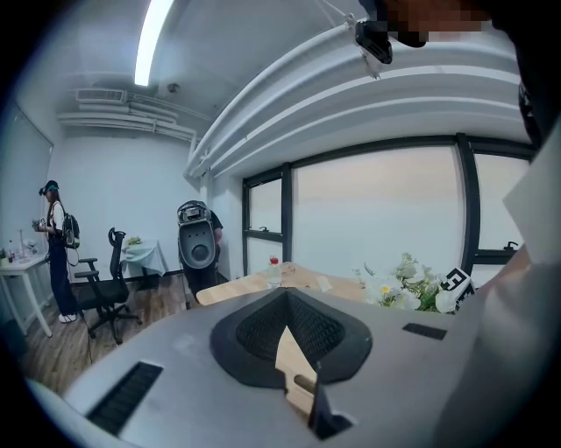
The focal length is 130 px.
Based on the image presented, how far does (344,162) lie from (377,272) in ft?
3.319

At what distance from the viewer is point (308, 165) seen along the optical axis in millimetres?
1342

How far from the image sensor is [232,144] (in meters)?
1.290

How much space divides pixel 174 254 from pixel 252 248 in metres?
1.565

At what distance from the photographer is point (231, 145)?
1.307 metres

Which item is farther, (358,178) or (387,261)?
(358,178)

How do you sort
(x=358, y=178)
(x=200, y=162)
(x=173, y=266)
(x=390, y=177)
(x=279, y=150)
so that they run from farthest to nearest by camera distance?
(x=173, y=266) > (x=200, y=162) > (x=279, y=150) > (x=358, y=178) > (x=390, y=177)

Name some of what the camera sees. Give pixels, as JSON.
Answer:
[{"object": "flowers", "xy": [405, 288]}]

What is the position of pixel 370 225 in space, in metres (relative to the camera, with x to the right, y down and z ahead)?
(0.717, 0.010, 0.975)

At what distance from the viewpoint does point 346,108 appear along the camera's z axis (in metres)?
0.726

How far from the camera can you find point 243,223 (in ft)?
6.708

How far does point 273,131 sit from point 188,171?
1738 mm

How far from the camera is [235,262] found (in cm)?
198.5

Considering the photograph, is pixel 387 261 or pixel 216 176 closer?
pixel 387 261

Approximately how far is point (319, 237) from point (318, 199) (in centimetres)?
38.4

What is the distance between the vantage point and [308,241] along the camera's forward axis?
1.372m

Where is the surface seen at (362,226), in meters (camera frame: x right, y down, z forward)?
(0.667, 0.017, 1.016)

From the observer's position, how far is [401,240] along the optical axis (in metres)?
0.815
